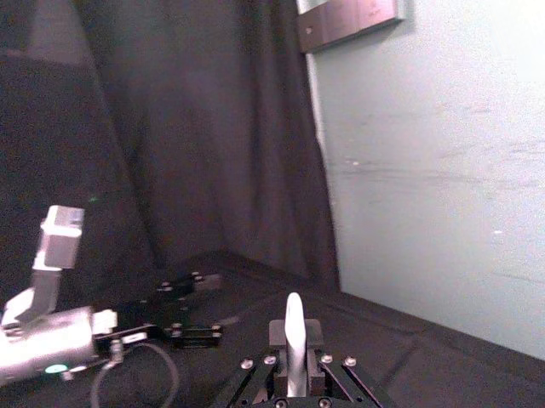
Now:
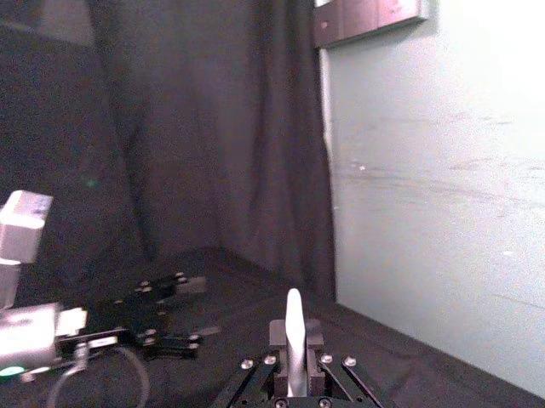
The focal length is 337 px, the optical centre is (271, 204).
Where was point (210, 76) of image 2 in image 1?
[204, 87]
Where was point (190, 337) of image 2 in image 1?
[212, 327]
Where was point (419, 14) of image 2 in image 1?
[397, 15]
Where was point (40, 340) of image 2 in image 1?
[79, 339]
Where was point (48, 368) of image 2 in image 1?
[84, 367]
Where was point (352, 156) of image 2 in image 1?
[346, 153]
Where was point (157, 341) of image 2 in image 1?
[183, 333]
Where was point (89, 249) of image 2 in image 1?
[101, 260]
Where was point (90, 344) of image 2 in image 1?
[123, 340]
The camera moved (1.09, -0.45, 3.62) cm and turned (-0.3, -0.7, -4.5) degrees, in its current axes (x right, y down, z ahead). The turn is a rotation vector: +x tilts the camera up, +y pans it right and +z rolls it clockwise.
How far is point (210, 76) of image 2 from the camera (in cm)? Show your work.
Match in image 1: (204, 87)
Lens distortion: small
With the camera's turn undone = (204, 87) rotated by (0.3, 0.7, 4.5) degrees = (218, 81)
Shift in x = 218 - 210 = 8 px, too small to triangulate
Depth by eye ≈ 78.7 cm
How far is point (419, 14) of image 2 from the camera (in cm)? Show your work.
Match in image 1: (397, 15)
Lens distortion: small
With the camera's turn undone = (397, 15) rotated by (0.3, 0.7, 4.5) degrees = (417, 22)
Shift in y = 22 - 14 = 8 px, too small to triangulate
Depth by eye ≈ 62.6 cm
